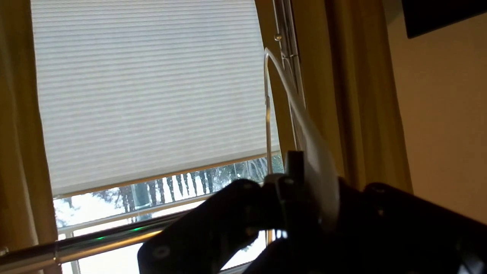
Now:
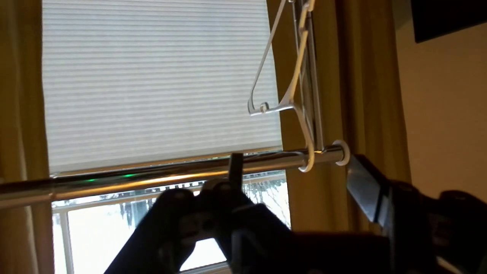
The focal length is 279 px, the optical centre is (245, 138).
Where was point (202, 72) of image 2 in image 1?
[197, 84]
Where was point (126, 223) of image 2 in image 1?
hidden
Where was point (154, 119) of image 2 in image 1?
[152, 134]
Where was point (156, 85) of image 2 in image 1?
[152, 100]
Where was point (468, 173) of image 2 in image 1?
[467, 167]
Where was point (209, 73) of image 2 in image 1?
[204, 84]
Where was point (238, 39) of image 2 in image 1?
[231, 47]
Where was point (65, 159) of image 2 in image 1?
[67, 181]
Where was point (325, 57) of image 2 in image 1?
[318, 61]
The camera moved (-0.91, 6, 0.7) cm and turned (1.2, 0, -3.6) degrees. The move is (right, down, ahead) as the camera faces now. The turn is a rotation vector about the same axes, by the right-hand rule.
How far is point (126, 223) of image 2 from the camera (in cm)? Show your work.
In image 1: hidden, so can't triangulate
Depth by eye: about 115.6 cm
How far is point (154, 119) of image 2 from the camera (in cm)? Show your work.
In image 1: (152, 134)
Lens distortion: small
With the camera's turn undone = (152, 134) rotated by (-1.2, 0, 3.6) degrees = (152, 134)
Parallax in y = 134 - 119 = 15 px
Pixels from centre = 134 - 138 = -4 px
Depth = (focal length * move down - pixels from centre * move ahead) / parallax = (279 * 6 - (-4) * 0.7) / 15 = (1674 - (-2.8)) / 15 = 1676.8 / 15 = 111.8 cm
